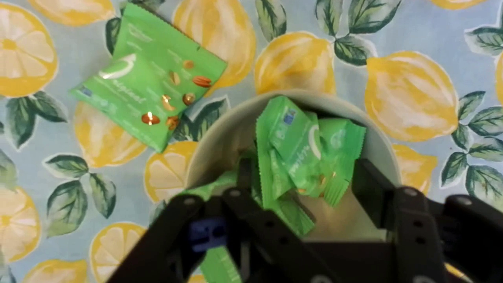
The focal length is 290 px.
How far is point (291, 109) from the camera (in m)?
0.177
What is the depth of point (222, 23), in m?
0.233
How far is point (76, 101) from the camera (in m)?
0.246
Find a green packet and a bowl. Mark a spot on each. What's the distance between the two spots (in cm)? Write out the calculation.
Green packet: at (163, 71), depth ≈ 22.9 cm
Bowl: at (344, 224), depth ≈ 22.9 cm
Difference in the image plane ≈ 18.9 cm
Depth difference = 22.9 - 22.9 = 0.0 cm
Total distance = sqrt(difference in the image plane^2 + depth difference^2) = sqrt(18.9^2 + 0.0^2) = 18.9 cm
